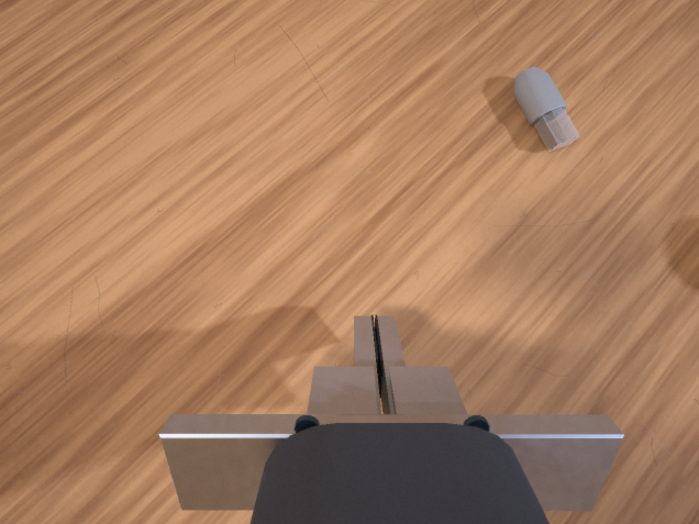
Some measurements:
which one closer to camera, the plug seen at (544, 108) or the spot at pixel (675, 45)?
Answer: The plug seen at (544, 108).
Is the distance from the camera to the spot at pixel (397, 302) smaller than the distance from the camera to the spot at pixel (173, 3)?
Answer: Yes.
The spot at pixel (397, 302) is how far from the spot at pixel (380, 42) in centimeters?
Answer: 13 cm.
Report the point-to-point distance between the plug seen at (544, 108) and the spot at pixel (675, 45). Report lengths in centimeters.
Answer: 9 cm.
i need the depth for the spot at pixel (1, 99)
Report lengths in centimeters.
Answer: 16 cm.
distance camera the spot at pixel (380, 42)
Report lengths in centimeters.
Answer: 17 cm.
